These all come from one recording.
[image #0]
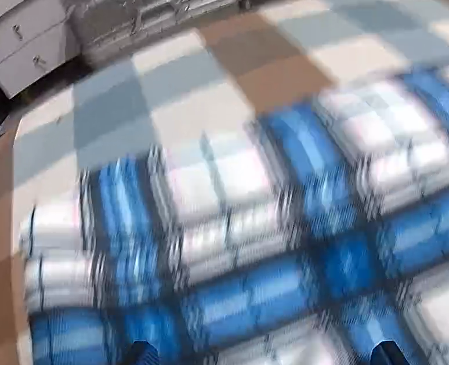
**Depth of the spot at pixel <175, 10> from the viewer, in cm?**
93.0cm

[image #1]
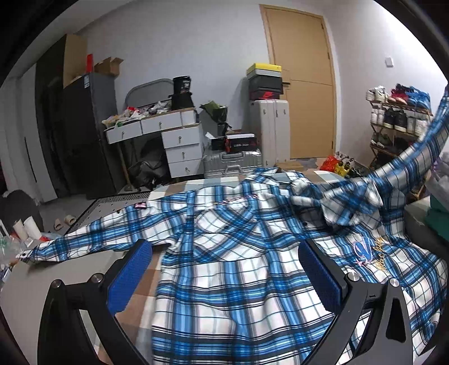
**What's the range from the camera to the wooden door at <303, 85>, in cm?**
163.5cm

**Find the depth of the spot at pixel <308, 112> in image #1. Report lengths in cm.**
179.8cm

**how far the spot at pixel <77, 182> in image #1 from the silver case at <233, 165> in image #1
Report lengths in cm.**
185.3cm

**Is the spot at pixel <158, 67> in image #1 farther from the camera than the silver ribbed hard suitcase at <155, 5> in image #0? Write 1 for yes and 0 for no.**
1

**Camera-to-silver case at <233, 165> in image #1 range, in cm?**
132.2cm

